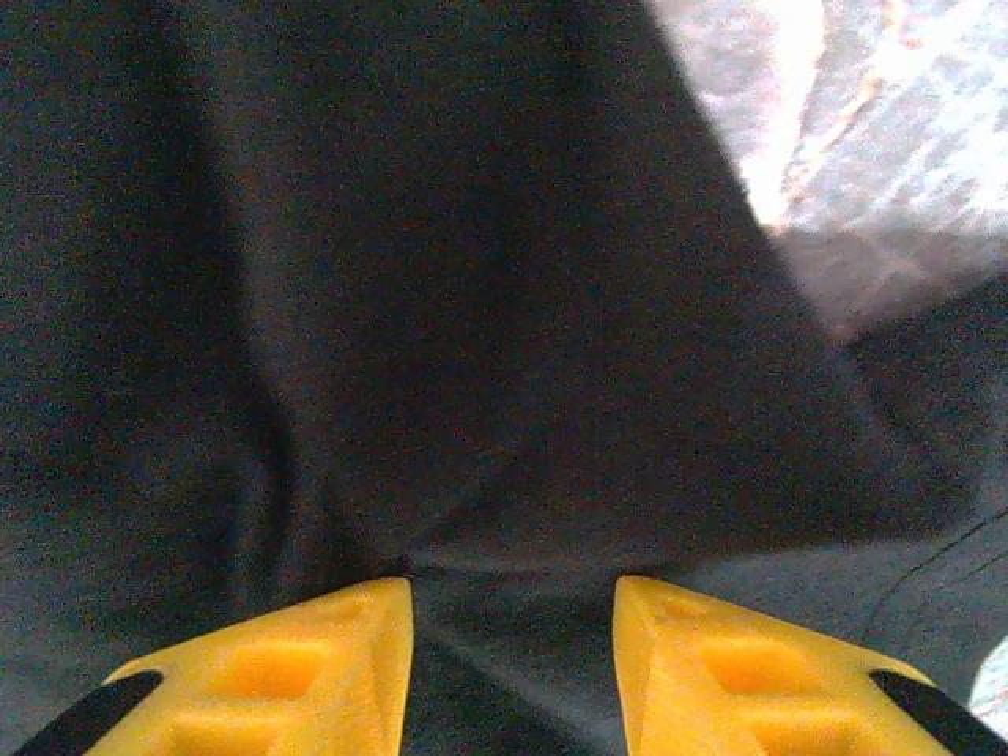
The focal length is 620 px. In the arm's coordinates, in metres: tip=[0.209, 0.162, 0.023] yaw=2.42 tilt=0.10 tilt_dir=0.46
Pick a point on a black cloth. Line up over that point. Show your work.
Black cloth: at (471, 315)
Going straight down, the gripper lands at: (514, 568)
Error right in the picture ≈ -0.006 m
Error up in the picture ≈ 0.041 m
Picture right, in the arm's axes = (cos(yaw), sin(yaw)) = (cos(2.42), sin(2.42)) = (-0.751, 0.661)
Picture up, in the arm's axes = (-sin(yaw), cos(yaw)) = (-0.661, -0.751)
Move = error right × picture right + error up × picture up = -0.006 × (-0.751, 0.661) + 0.041 × (-0.661, -0.751) = (-0.023, -0.035) m
Goal = tip + move = (0.209, 0.162) + (-0.023, -0.035) = (0.186, 0.127) m
Length of the move = √((-0.023)² + (-0.035)²) = 0.042 m
Already lined up (within 0.02 m)? 0.042 ≥ 0.02, so no
